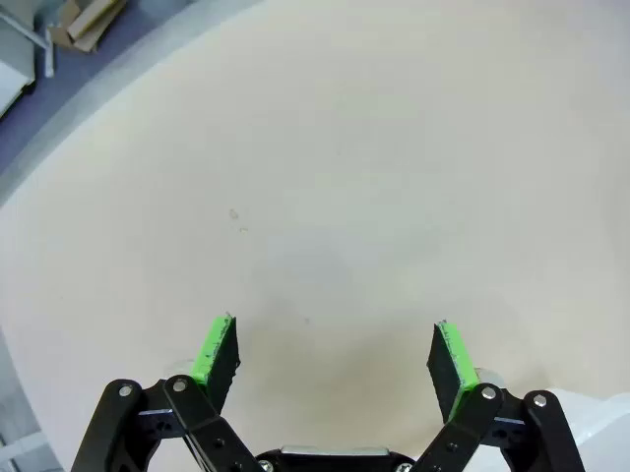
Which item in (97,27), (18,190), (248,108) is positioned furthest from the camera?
(97,27)

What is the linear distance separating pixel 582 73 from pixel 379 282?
0.851 ft

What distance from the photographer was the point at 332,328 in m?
0.236

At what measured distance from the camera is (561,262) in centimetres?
21.6

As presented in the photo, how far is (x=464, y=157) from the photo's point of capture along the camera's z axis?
0.768ft

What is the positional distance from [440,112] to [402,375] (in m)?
0.189

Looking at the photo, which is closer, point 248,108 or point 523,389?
point 523,389

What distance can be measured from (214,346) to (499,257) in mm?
196

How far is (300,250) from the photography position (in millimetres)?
244

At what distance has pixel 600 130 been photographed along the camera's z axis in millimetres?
218

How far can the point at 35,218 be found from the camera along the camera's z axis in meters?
0.287

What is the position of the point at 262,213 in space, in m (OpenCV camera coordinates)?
(-0.037, -0.019, 0.251)

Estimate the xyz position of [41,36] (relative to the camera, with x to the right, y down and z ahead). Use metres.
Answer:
(-1.380, -1.032, 1.191)

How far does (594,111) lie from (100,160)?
0.435 m

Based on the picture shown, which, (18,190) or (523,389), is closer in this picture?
(523,389)

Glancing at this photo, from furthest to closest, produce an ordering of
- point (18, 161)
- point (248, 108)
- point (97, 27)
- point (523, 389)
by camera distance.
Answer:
1. point (18, 161)
2. point (97, 27)
3. point (248, 108)
4. point (523, 389)

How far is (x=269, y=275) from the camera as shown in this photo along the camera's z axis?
246 mm

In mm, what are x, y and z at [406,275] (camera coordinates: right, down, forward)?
(61, 23, 232)

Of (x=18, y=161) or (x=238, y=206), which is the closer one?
(x=238, y=206)

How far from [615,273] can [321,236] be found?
0.235 metres

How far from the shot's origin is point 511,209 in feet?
0.740

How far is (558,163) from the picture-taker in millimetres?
223

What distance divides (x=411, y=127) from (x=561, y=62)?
0.162 m
